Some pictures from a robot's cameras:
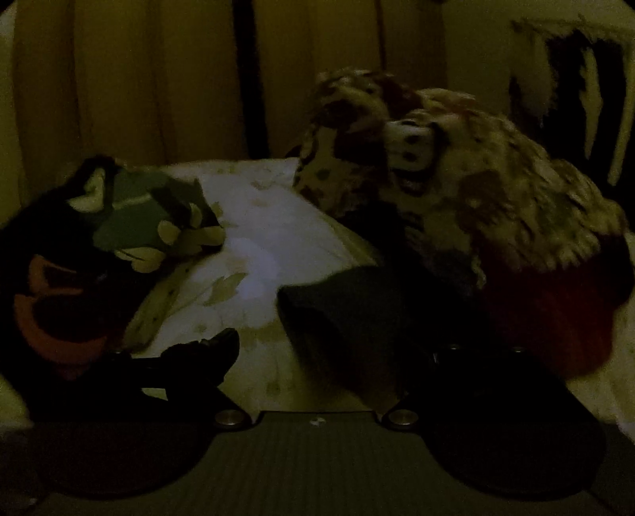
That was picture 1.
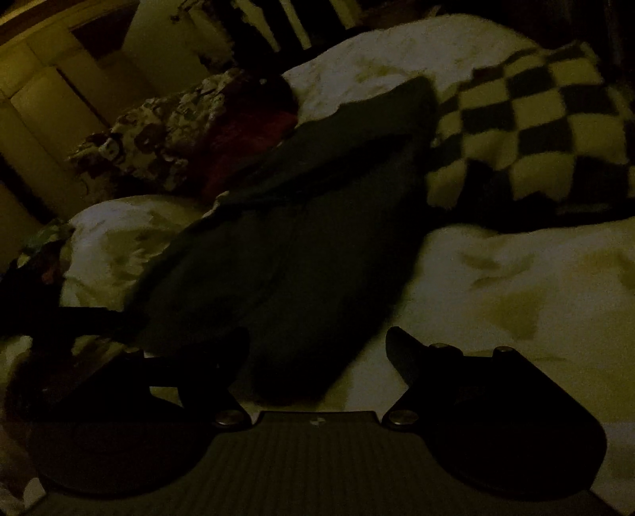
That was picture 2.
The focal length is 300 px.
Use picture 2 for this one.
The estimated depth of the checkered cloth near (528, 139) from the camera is 176 millimetres.
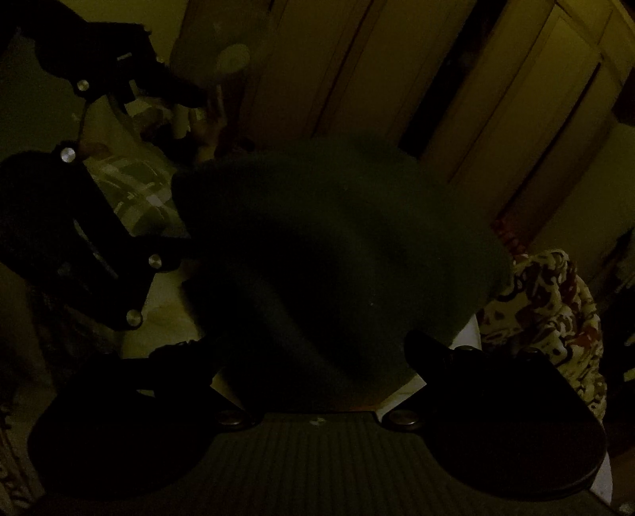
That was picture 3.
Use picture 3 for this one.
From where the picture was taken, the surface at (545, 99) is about 1173 millimetres away.
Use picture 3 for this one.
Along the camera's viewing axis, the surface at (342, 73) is 1265 millimetres out.
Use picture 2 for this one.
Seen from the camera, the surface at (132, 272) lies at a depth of 401 millimetres.
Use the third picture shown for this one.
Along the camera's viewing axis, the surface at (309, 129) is 1488 millimetres out.
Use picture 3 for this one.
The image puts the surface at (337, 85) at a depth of 1312 millimetres.
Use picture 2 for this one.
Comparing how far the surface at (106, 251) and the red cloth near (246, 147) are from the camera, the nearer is the surface at (106, 251).
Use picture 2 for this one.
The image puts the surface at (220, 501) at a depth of 34 millimetres.
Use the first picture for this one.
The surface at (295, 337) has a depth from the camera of 204 millimetres.
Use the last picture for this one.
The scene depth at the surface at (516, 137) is 1361 millimetres.
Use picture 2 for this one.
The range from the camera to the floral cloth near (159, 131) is 555 millimetres.
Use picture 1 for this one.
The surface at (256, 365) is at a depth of 183 millimetres.
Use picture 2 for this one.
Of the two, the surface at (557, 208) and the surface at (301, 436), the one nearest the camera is the surface at (301, 436).
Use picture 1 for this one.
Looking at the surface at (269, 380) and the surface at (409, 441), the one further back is the surface at (269, 380).
